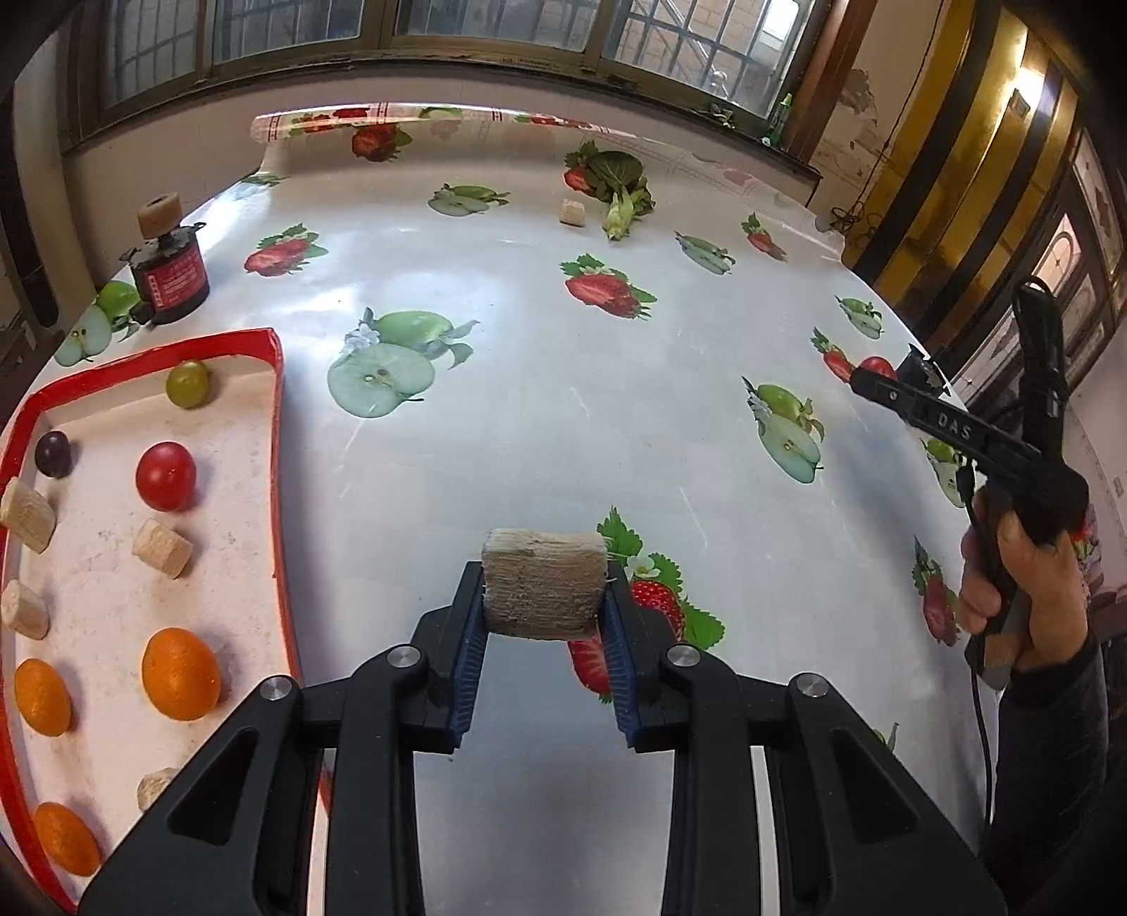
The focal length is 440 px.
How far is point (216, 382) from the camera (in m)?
0.194
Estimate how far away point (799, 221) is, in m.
0.517
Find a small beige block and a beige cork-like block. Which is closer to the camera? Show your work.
Small beige block: pixel (573, 212), depth ≈ 37.5 cm
Beige cork-like block: pixel (544, 583), depth ≈ 10.5 cm
Compare the depths: 10.5 < 37.5
Closer: beige cork-like block
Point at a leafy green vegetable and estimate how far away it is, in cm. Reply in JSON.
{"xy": [620, 185], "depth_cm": 41.6}
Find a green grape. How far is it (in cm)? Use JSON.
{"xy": [189, 385], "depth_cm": 17.1}
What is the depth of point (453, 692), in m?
0.072
